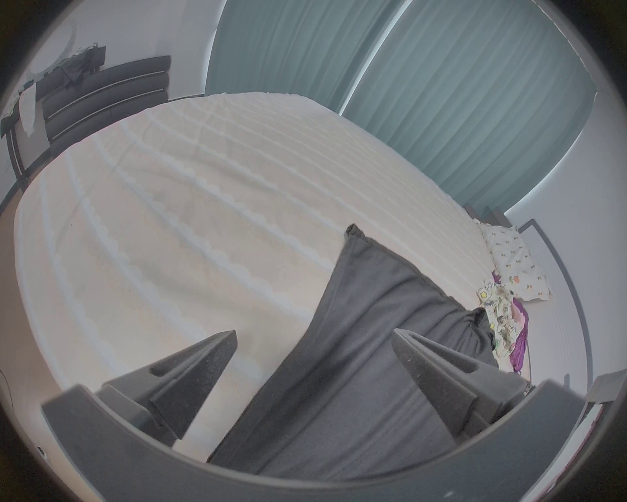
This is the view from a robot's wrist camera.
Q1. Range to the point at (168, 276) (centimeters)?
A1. 13.9

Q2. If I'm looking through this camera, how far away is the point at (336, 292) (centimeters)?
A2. 20.7

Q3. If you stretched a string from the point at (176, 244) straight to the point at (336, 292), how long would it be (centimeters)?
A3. 19.7

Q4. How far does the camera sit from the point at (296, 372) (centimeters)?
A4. 14.1

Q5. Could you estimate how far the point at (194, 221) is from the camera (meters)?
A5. 0.183

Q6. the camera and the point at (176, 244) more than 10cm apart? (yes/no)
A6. yes

